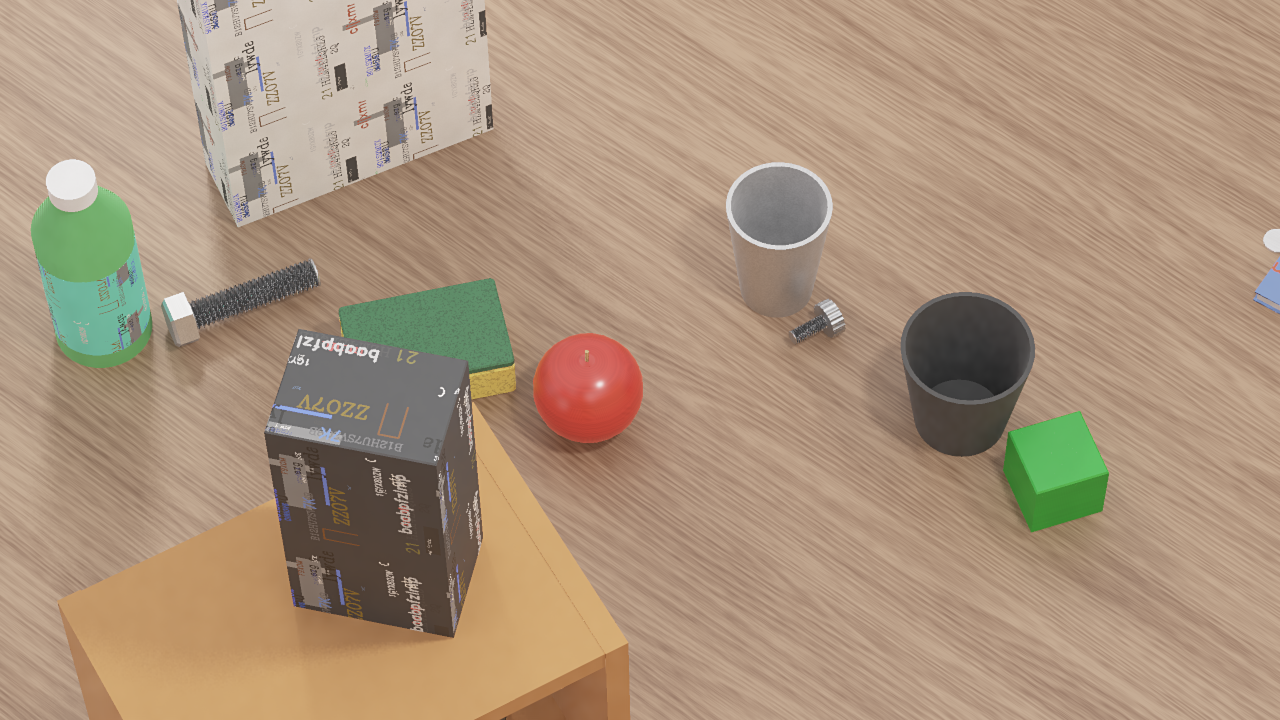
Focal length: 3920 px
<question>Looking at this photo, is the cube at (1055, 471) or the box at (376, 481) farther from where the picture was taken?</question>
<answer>the cube</answer>
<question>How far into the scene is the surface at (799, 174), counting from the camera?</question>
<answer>2.47 m</answer>
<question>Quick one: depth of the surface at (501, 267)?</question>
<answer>2.54 m</answer>
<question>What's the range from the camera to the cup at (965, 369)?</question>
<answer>2.48 m</answer>
